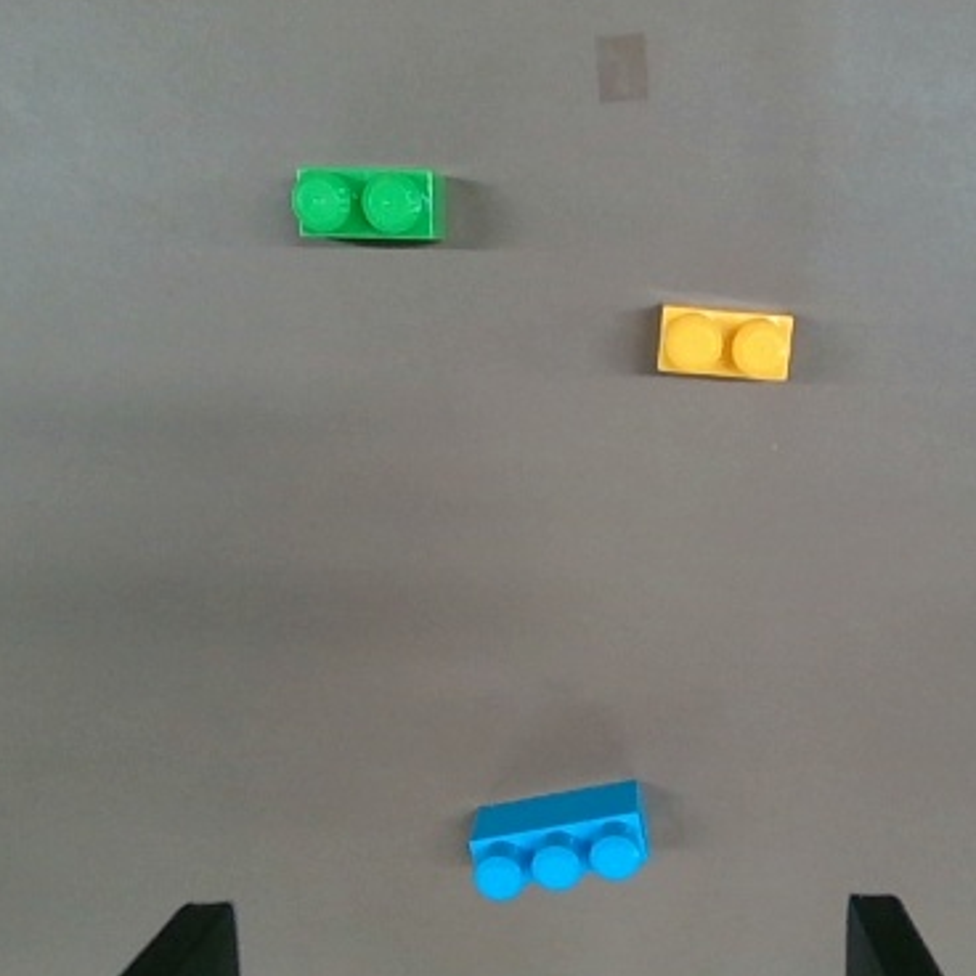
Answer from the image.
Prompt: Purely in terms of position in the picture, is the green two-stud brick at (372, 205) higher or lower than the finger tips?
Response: higher

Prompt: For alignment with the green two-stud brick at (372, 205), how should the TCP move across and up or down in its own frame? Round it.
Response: left by 4 inches / up by 7 inches

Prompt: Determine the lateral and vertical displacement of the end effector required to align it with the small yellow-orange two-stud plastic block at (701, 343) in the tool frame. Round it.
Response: right by 2 inches / up by 5 inches

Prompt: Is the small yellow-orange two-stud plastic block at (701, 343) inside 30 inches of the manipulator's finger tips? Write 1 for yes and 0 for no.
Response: 1

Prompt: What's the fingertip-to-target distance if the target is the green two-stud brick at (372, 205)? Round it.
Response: roughly 15 inches

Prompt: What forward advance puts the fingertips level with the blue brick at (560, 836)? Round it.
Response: roughly 15 inches

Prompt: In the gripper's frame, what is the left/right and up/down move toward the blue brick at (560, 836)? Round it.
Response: left by 1 inch / down by 5 inches

